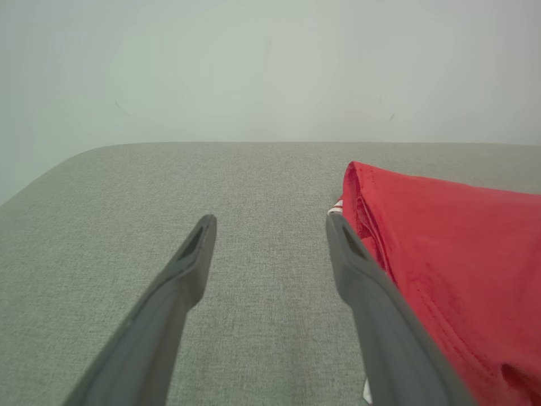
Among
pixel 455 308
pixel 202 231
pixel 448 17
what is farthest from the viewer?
pixel 448 17

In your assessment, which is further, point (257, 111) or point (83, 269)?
point (257, 111)

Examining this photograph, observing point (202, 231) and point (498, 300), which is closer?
point (202, 231)

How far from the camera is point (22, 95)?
0.573m

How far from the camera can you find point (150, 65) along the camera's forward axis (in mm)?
551

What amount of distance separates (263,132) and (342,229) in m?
0.552

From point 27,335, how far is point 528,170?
550 millimetres

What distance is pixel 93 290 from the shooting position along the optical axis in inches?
7.99

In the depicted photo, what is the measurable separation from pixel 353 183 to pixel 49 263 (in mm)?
276

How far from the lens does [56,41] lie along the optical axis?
1.718 feet

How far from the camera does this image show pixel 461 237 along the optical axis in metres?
0.200

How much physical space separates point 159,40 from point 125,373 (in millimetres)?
619

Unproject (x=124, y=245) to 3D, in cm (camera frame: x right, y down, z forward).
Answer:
(-13.1, 3.8, 24.1)

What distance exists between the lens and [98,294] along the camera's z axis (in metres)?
0.200

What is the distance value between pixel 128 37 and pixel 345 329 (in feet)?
2.042

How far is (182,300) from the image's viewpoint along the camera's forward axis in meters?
0.077

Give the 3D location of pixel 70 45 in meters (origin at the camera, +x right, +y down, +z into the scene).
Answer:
(-0.394, -0.311, 0.528)

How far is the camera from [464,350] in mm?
129

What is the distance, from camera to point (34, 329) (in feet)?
0.586

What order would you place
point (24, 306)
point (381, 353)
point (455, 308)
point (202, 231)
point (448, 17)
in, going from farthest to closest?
point (448, 17) → point (24, 306) → point (455, 308) → point (202, 231) → point (381, 353)

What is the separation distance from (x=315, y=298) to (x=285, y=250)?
51mm

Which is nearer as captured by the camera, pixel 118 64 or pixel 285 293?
pixel 285 293

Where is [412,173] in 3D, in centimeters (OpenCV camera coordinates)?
(17.4, -3.5, 33.4)
